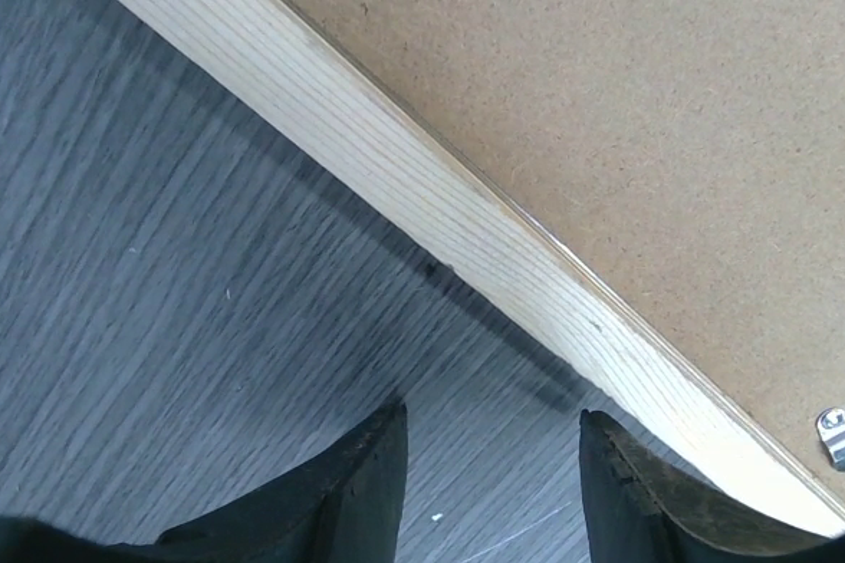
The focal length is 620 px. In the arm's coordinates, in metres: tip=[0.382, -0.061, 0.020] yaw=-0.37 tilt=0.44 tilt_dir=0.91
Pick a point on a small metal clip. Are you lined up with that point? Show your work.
Small metal clip: pixel (838, 435)
Where the gripper would land: (488, 407)
Error right in the picture ≈ 0.093 m
Error up in the picture ≈ -0.013 m
Picture right, in the arm's axes = (cos(yaw), sin(yaw)) = (cos(-0.37), sin(-0.37)) = (0.932, -0.362)
Picture up, in the arm's axes = (-sin(yaw), cos(yaw)) = (0.362, 0.932)
Move = error right × picture right + error up × picture up = 0.093 × (0.932, -0.362) + (-0.013) × (0.362, 0.932) = (0.082, -0.046) m
Goal = tip + move = (0.382, -0.061) + (0.082, -0.046) = (0.464, -0.107) m
Distance to move = √(0.082² + (-0.046)²) = 0.094 m
Lined up (within 0.02 m)? 0.094 ≥ 0.02, so no
